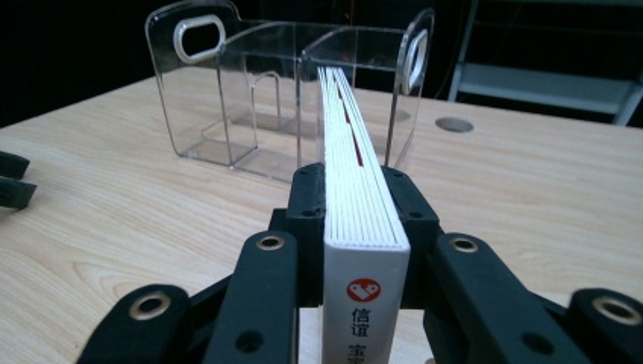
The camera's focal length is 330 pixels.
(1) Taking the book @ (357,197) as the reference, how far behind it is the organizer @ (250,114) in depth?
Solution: 0.267 m
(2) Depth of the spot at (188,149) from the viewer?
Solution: 0.382 m
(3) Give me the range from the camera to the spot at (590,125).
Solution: 0.443 m
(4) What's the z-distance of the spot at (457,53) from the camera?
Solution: 1.661 m
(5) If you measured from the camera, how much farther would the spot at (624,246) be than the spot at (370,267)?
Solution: 0.186 m
